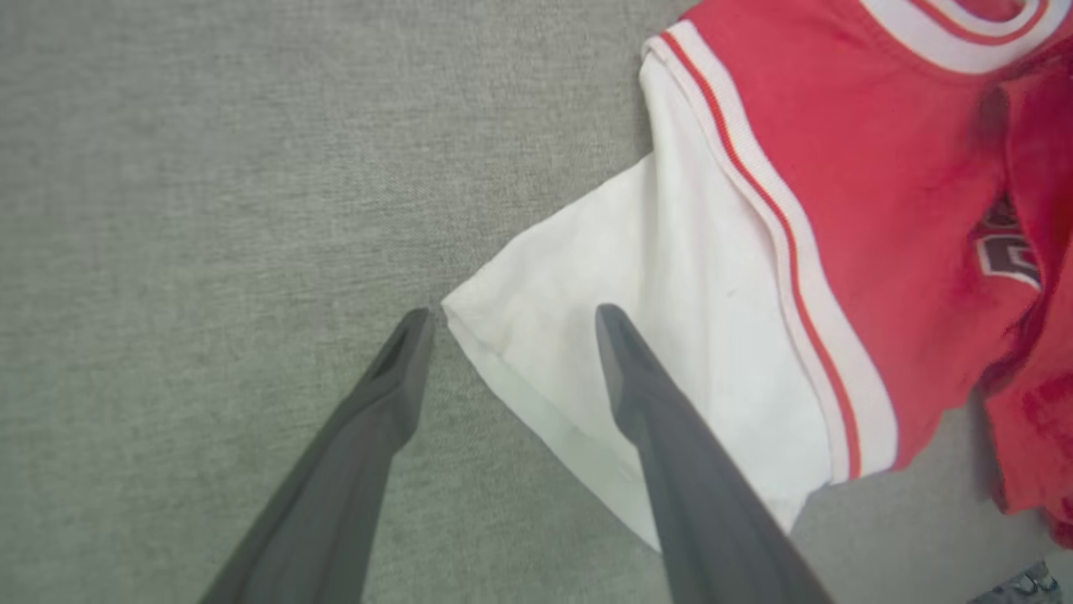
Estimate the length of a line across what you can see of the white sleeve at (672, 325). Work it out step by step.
Actual size ~ 12.1 cm
Edges: (560, 210), (826, 483)
Size in the image = sqrt((826 - 560)**2 + (483 - 210)**2) = 381 px
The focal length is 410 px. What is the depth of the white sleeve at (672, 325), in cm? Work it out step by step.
Depth = focal length * actual size / size in the image = 410 * 12.1 / 381 = 13.0 cm
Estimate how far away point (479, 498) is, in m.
0.11
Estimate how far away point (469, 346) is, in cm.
11.5
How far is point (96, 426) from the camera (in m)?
0.10
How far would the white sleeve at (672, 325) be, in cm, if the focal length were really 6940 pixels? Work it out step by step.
Depth = focal length * actual size / size in the image = 6940 * 12.1 / 381 = 220.4 cm
